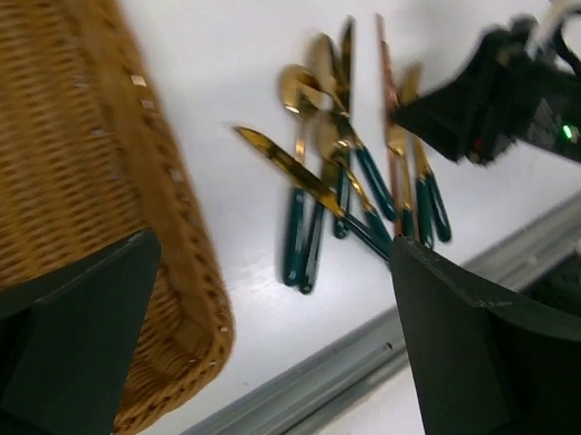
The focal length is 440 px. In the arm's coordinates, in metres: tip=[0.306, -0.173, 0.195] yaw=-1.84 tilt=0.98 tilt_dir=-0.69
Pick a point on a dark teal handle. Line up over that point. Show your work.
Dark teal handle: at (375, 182)
Spot straight below the gripper: (166, 217)
Gap right in the picture ≈ 0.200 m
Gap up in the picture ≈ 0.024 m
Picture right, in the arm's axes = (cos(yaw), sin(yaw)) = (cos(-1.84), sin(-1.84)) = (-0.266, -0.964)
Picture up, in the arm's axes = (-sin(yaw), cos(yaw)) = (0.964, -0.266)
Move = gap right × picture right + gap up × picture up = 0.200 × (-0.266, -0.964) + 0.024 × (0.964, -0.266) = (-0.030, -0.199) m
New position = tip + move = (0.306, -0.173) + (-0.030, -0.199) = (0.276, -0.372) m
Length of the move = √((-0.030)² + (-0.199)²) = 0.201 m
Lined up before moving (within 0.02 m)? 0.201 ≥ 0.02, so no
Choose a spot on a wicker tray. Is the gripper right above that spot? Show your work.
Wicker tray: at (58, 159)
Spot straight below the gripper: (166, 217)
Gap right in the picture ≈ -0.056 m
Gap up in the picture ≈ 0.035 m
Picture right, in the arm's axes = (cos(yaw), sin(yaw)) = (cos(-1.84), sin(-1.84)) = (-0.266, -0.964)
Picture up, in the arm's axes = (-sin(yaw), cos(yaw)) = (0.964, -0.266)
Move = gap right × picture right + gap up × picture up = -0.056 × (-0.266, -0.964) + 0.035 × (0.964, -0.266) = (0.049, 0.045) m
New position = tip + move = (0.306, -0.173) + (0.049, 0.045) = (0.355, -0.128) m
Length of the move = √(0.049² + 0.045²) = 0.067 m
Lined up (within 0.02 m)? 0.067 ≥ 0.02, so no
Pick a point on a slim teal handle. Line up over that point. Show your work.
Slim teal handle: at (441, 224)
Spot straight below the gripper: (166, 217)
Gap right in the picture ≈ 0.294 m
Gap up in the picture ≈ -0.019 m
Picture right, in the arm's axes = (cos(yaw), sin(yaw)) = (cos(-1.84), sin(-1.84)) = (-0.266, -0.964)
Picture up, in the arm's axes = (-sin(yaw), cos(yaw)) = (0.964, -0.266)
Move = gap right × picture right + gap up × picture up = 0.294 × (-0.266, -0.964) + (-0.019) × (0.964, -0.266) = (-0.097, -0.278) m
New position = tip + move = (0.306, -0.173) + (-0.097, -0.278) = (0.209, -0.451) m
Length of the move = √((-0.097)² + (-0.278)²) = 0.294 m
Lined up before moving (within 0.02 m)? 0.294 ≥ 0.02, so no
